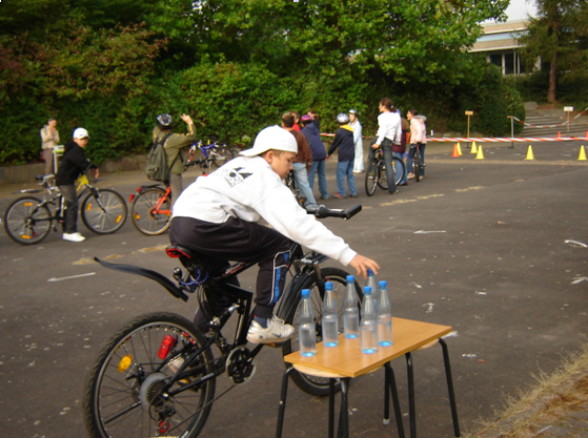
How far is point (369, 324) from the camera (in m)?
3.24
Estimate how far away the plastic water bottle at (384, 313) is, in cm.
330.9
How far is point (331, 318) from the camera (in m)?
3.38
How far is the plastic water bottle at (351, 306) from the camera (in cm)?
346.7
